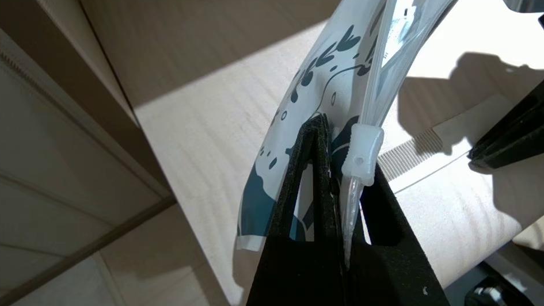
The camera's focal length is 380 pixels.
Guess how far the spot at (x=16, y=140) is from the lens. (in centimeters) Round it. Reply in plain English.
From the lens, the spot at (x=16, y=140) is about 51 centimeters away.

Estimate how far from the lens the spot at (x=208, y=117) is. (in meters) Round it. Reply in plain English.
The distance from the camera to the spot at (x=208, y=117) is 0.26 meters.

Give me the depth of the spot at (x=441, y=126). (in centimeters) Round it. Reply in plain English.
From where the picture was taken, the spot at (x=441, y=126) is about 26 centimeters away.

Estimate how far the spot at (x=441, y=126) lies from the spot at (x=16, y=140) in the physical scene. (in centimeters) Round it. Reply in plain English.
Straight-line distance, the spot at (x=16, y=140) to the spot at (x=441, y=126): 52 centimeters.

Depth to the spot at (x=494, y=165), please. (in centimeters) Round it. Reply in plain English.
The spot at (x=494, y=165) appears at a camera distance of 24 centimeters.

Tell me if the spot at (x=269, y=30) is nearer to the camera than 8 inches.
No

